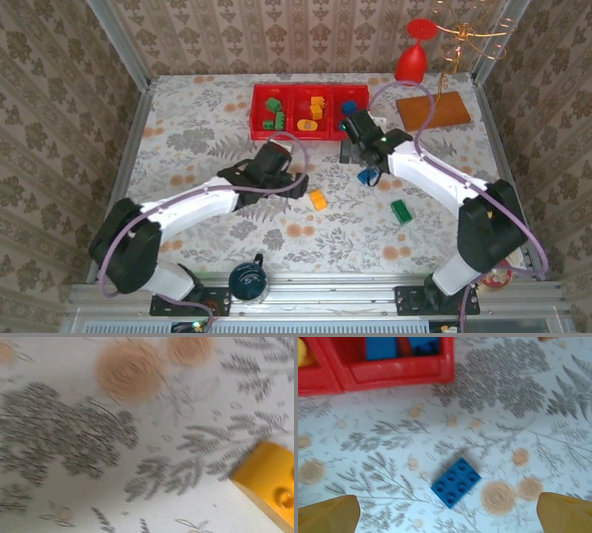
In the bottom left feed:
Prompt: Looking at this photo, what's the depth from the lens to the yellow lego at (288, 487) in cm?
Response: 17.2 cm

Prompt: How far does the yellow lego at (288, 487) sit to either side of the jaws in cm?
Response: 7.7 cm right

